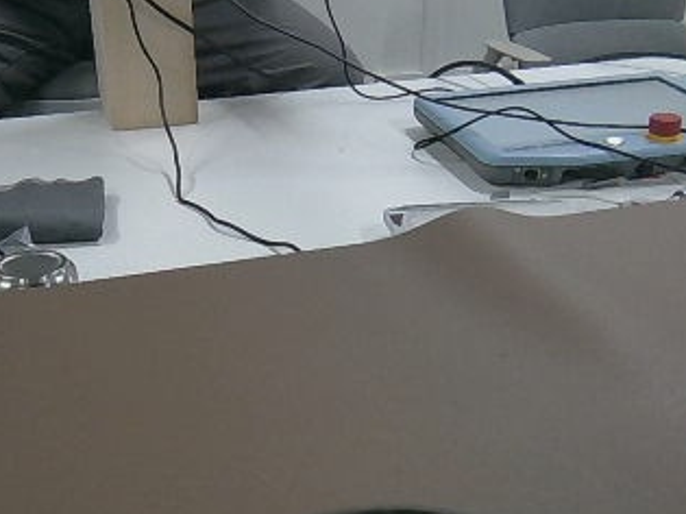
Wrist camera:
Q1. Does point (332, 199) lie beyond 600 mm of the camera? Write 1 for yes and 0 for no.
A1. 1

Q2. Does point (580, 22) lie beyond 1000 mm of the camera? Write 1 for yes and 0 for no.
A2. 1

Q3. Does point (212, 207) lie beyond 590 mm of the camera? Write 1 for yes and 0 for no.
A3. 1

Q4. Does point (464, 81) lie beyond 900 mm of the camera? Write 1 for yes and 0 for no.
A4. 1

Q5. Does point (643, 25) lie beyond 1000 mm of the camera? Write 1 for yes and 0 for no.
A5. 1

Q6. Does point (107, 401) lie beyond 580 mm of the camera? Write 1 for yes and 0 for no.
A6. 0

